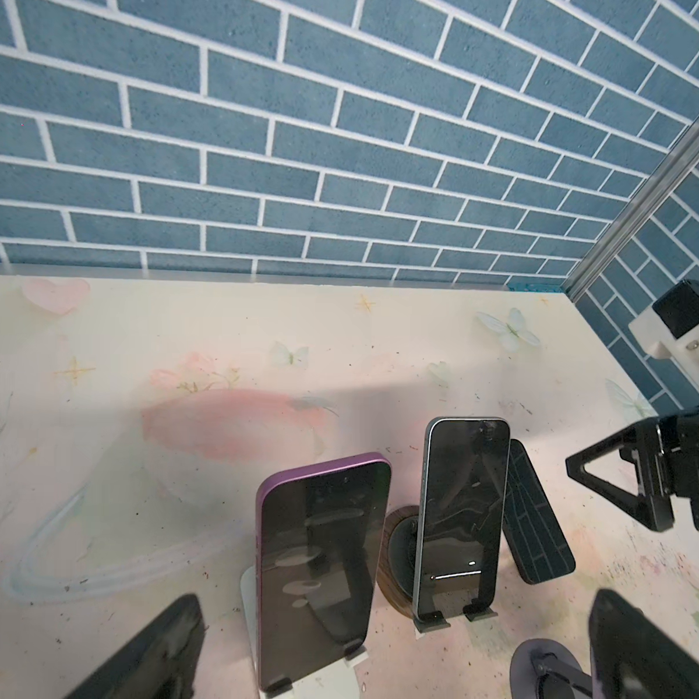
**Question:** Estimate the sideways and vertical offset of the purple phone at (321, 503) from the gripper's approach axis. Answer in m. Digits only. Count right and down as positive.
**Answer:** (-0.037, 0.053)

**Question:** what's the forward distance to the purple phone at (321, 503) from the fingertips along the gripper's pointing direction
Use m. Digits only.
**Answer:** 0.084

